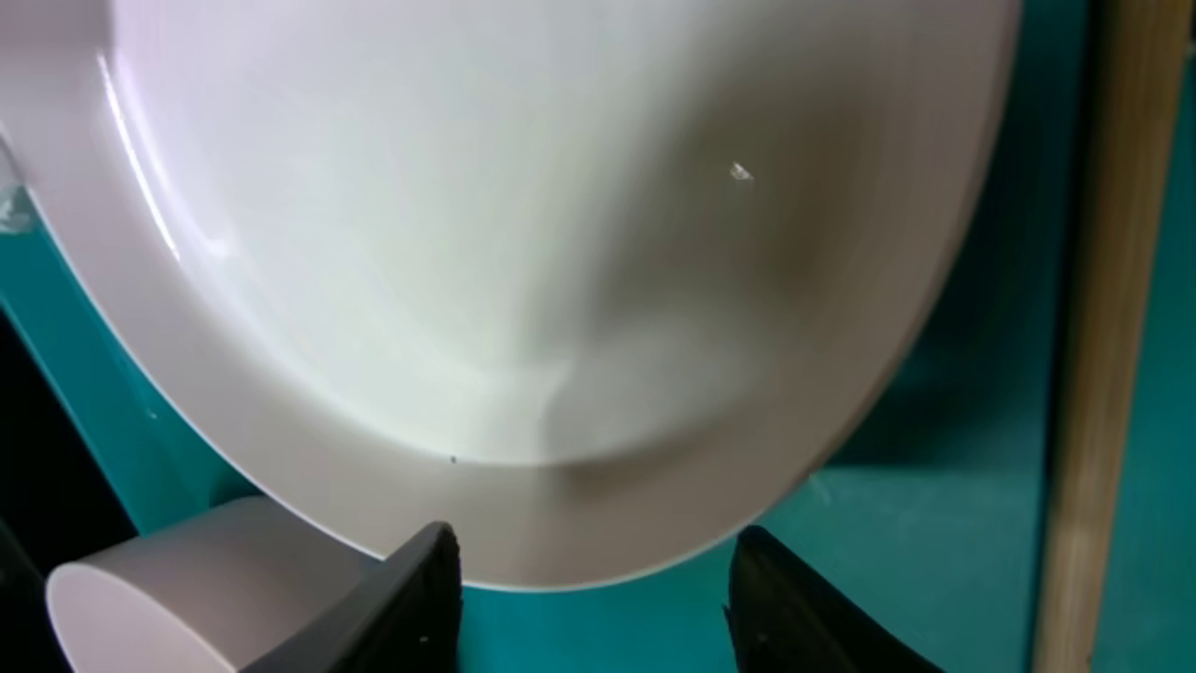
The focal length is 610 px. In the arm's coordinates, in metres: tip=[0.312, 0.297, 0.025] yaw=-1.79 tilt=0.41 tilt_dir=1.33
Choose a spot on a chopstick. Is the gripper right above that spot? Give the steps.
Chopstick: at (1122, 337)
Where the gripper would land: (643, 470)
Error right in the picture ≈ 0.066 m
Error up in the picture ≈ 0.036 m
Picture right, in the arm's axes = (cos(yaw), sin(yaw)) = (cos(-1.79), sin(-1.79)) = (-0.217, -0.976)
Picture up, in the arm's axes = (-sin(yaw), cos(yaw)) = (0.976, -0.217)
Move = error right · picture right + error up · picture up = 0.066 · (-0.217, -0.976) + 0.036 · (0.976, -0.217) = (0.021, -0.072) m
Goal = tip + move = (0.312, 0.297) + (0.021, -0.072) = (0.333, 0.225) m
Length of the move = √(0.021² + (-0.072)²) = 0.075 m
Lined up (within 0.02 m)? 0.075 ≥ 0.02, so no
